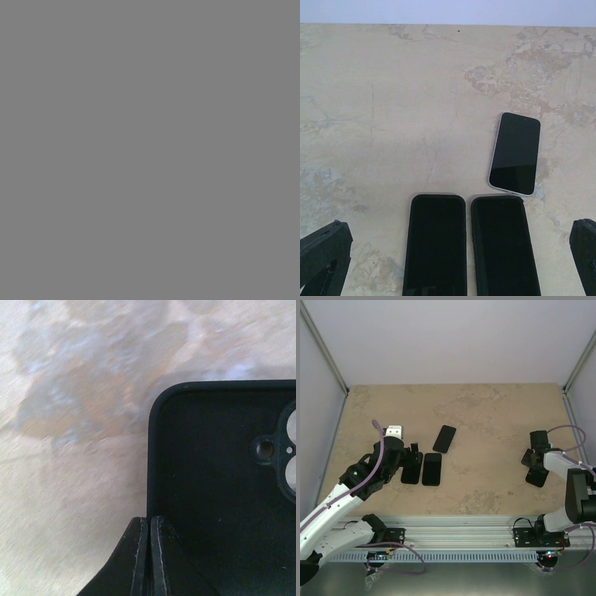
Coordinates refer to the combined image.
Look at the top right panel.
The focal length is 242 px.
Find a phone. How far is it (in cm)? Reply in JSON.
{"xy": [515, 153], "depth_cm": 39.0}
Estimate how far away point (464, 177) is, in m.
0.369
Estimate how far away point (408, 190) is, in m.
0.351
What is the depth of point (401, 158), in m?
0.377
